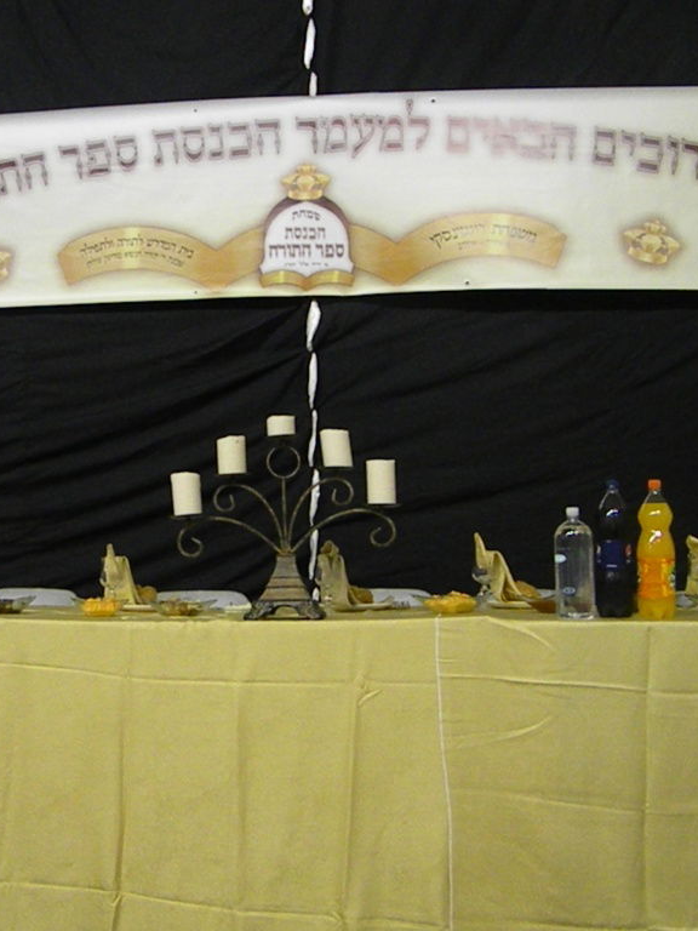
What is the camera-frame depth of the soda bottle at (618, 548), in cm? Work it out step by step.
Edge pixels: (614, 478), (614, 618)
True span across the view ~ 33.1 cm
Apparent span = 618 - 478 = 140 px
Focal length ~ 1000 px
Distance from the camera = focal length * true span / apparent span = 1000 * 33.1 / 140 = 236.4 cm
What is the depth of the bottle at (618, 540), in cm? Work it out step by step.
Edge pixels: (615, 479), (615, 618)
True span across the view ~ 32.8 cm
Apparent span = 618 - 479 = 139 px
Distance from the camera = focal length * true span / apparent span = 1000 * 32.8 / 139 = 236.0 cm
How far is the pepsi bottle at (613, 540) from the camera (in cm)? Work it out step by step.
Edge pixels: (615, 479), (614, 618)
True span across the view ~ 32.9 cm
Apparent span = sqrt((615 - 614)**2 + (618 - 479)**2) = 139 px
Distance from the camera = focal length * true span / apparent span = 1000 * 32.9 / 139 = 236.7 cm
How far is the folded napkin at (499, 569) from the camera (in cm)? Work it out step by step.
Edge pixels: (473, 534), (537, 599)
True span across the view ~ 24.6 cm
Apparent span = sqrt((537 - 473)**2 + (599 - 534)**2) = 91 px
Distance from the camera = focal length * true span / apparent span = 1000 * 24.6 / 91 = 270.3 cm
